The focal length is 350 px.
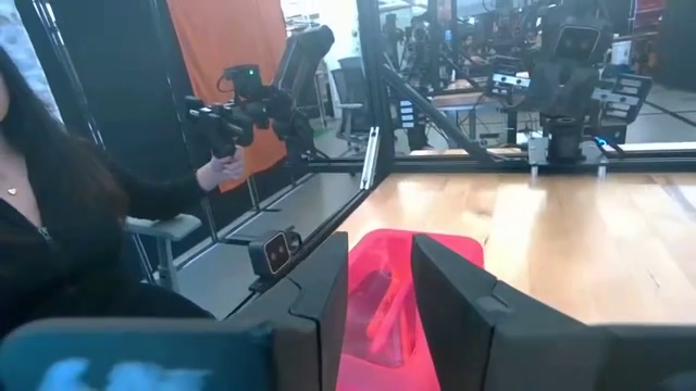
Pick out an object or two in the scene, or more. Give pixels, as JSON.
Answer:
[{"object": "person", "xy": [65, 218]}]

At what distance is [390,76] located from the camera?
2.327 feet

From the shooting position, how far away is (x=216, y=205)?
6.977 ft

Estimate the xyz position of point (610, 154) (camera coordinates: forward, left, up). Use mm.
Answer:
(644, -488, 76)

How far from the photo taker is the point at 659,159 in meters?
0.607

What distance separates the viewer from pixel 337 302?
0.265ft

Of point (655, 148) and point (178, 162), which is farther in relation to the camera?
point (178, 162)

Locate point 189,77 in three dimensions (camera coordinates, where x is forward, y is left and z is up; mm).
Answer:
(1939, 870, 655)

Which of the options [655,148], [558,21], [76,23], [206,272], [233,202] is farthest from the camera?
[233,202]

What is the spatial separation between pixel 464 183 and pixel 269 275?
428 mm

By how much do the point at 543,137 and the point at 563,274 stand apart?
0.399 m

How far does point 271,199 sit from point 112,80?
124.0 cm

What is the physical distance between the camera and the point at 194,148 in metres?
1.986

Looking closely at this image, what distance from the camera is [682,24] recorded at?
11.935ft

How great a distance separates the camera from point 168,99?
1.853m

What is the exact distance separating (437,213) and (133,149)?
1.693 meters

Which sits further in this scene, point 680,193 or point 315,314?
point 680,193

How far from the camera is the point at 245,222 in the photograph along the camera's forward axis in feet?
7.673
